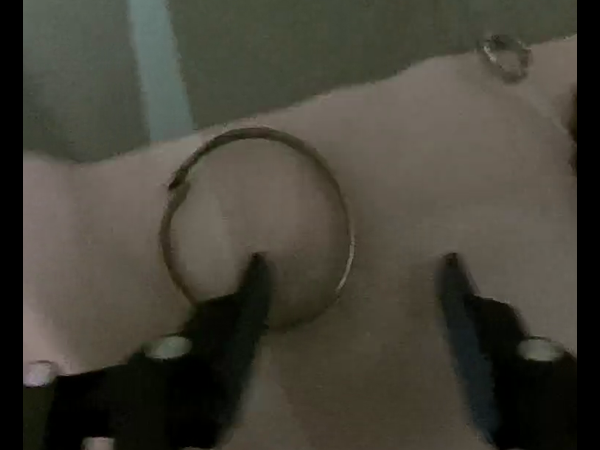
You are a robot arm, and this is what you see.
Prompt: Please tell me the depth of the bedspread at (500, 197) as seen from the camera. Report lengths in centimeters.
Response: approximately 13.2 centimetres

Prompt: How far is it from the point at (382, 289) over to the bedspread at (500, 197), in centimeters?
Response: approximately 4.7 centimetres

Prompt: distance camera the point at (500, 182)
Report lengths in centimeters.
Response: approximately 13.3 centimetres

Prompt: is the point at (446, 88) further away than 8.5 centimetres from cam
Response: yes

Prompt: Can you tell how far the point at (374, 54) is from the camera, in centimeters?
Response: approximately 14.1 centimetres

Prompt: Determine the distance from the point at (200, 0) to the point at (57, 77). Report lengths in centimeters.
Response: approximately 6.0 centimetres

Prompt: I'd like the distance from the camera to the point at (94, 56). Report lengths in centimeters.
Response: approximately 14.3 centimetres

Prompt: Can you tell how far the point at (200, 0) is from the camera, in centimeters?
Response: approximately 14.6 centimetres

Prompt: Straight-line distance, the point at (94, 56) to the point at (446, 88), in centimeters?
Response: approximately 12.4 centimetres

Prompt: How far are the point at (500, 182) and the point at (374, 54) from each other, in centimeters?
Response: approximately 5.9 centimetres

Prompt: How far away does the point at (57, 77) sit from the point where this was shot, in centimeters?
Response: approximately 14.2 centimetres

